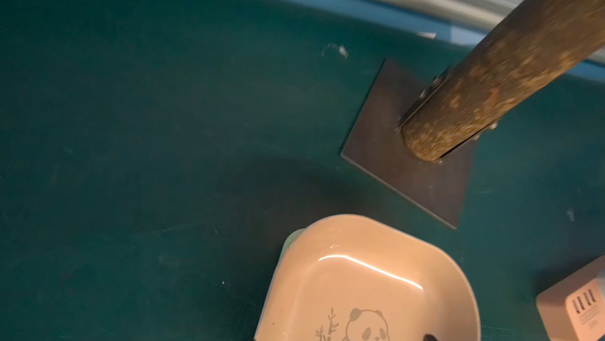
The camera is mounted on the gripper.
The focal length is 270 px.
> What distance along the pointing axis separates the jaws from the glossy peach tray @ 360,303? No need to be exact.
3 in
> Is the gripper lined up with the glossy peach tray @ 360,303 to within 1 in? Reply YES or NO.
NO
